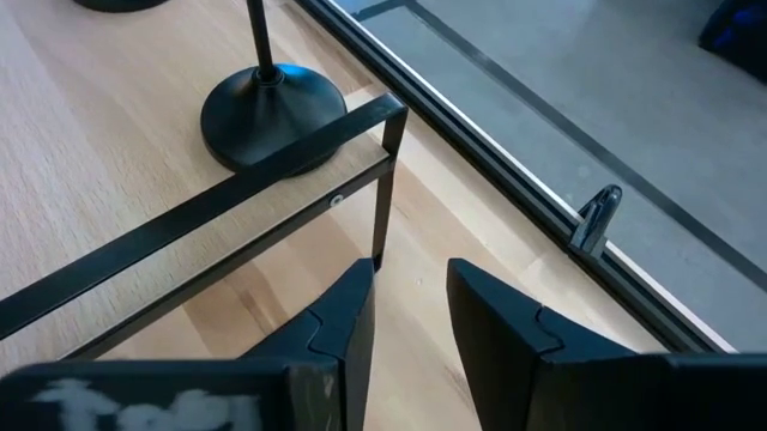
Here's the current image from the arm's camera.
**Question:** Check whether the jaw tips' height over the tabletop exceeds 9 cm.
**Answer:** Yes.

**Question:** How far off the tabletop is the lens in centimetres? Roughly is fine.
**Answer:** 29

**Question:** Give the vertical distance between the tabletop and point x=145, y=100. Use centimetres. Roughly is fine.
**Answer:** 15

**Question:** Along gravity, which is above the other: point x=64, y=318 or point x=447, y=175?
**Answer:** point x=64, y=318

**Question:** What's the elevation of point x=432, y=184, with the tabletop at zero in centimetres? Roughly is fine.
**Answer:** 0

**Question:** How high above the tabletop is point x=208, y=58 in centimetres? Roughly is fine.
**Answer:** 15

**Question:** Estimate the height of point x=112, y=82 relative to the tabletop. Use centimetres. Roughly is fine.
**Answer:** 15

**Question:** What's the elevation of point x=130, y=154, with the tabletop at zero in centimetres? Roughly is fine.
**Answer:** 15

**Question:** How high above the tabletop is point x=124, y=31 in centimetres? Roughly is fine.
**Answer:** 15

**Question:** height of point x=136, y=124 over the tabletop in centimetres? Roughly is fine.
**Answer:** 15

